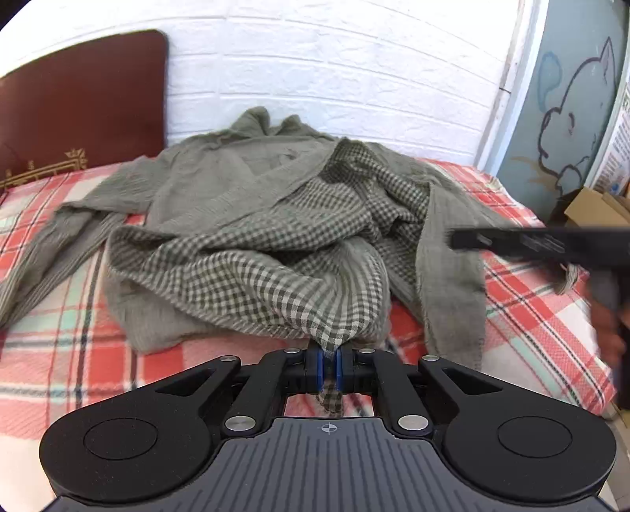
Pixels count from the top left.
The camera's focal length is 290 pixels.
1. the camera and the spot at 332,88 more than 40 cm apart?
yes
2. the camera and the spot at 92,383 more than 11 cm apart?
yes
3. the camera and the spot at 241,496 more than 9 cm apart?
no
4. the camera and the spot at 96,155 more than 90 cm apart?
no
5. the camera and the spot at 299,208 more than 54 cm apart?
no
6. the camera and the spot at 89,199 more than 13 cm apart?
yes
